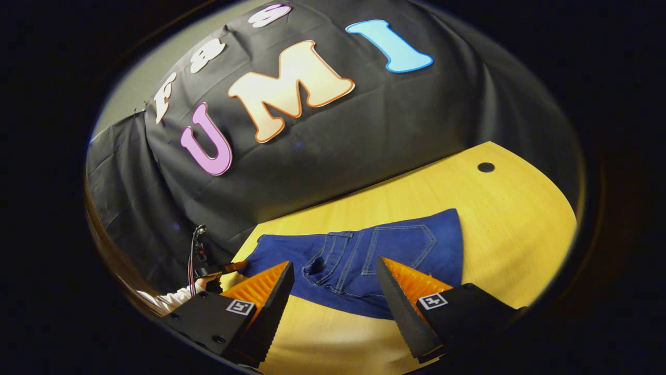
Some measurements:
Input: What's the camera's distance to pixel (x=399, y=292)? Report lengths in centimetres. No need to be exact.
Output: Roughly 8 centimetres.
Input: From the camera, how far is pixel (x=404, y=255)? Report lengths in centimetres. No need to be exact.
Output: About 27 centimetres.
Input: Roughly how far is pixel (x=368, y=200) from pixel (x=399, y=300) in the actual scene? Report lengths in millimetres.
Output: Estimated: 473 millimetres.
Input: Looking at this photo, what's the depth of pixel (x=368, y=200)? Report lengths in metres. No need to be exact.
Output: Depth: 0.54 metres.
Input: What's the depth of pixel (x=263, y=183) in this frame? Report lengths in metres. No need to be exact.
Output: The depth is 0.64 metres.
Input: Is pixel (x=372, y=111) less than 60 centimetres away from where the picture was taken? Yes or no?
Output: yes
